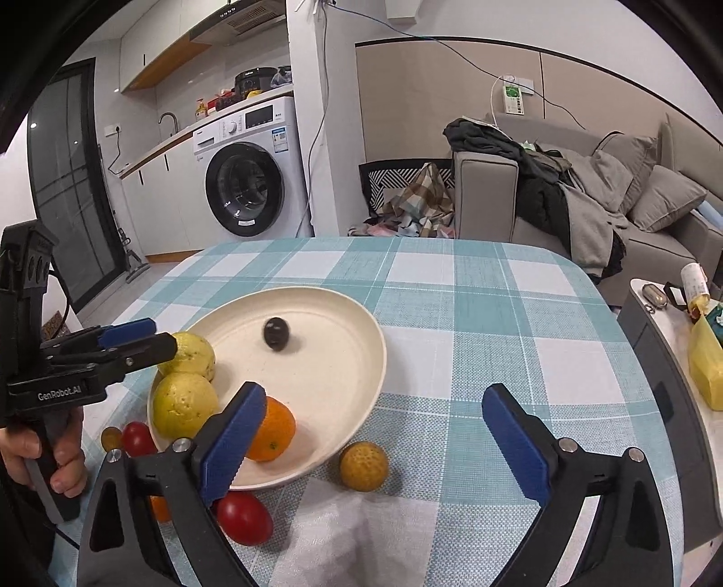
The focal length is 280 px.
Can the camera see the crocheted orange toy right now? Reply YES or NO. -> NO
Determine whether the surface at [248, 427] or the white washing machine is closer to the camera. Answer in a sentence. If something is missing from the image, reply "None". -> The surface at [248, 427] and the white washing machine differ in depth, and the closer of them is the surface at [248, 427].
